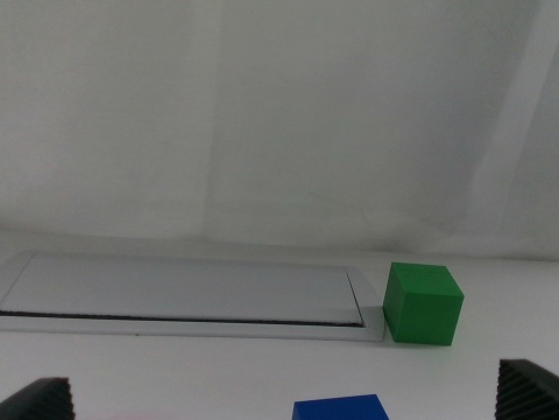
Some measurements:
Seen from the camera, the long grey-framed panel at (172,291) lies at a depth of 46.9 centimeters.
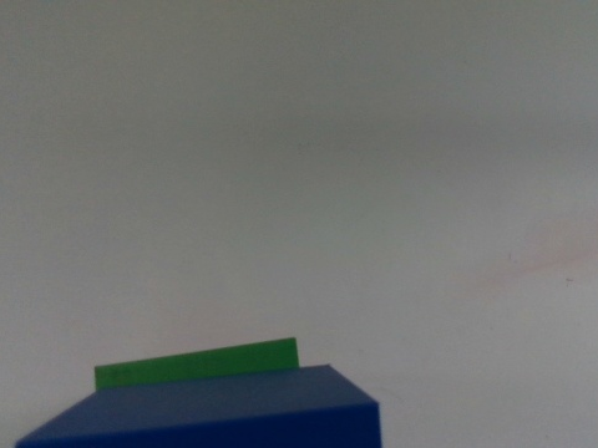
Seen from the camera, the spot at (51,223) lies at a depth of 24.7 centimeters.
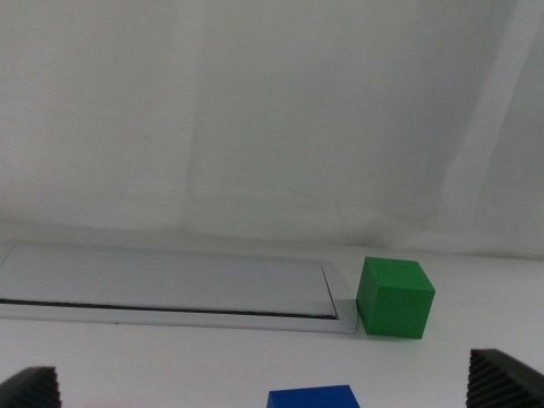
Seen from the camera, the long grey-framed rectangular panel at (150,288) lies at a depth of 45.7 centimeters.
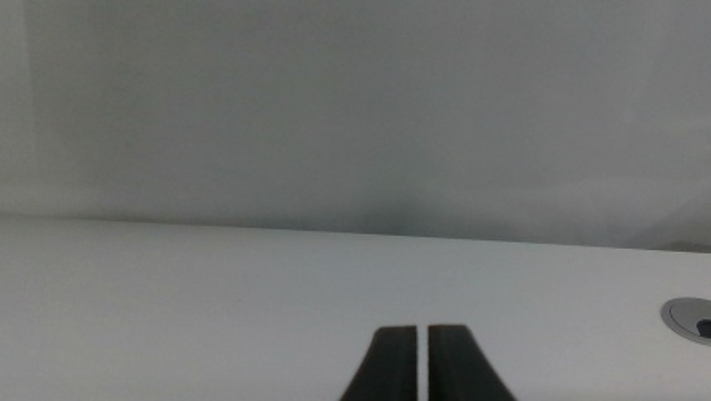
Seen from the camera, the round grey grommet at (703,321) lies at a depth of 48.6 centimeters.
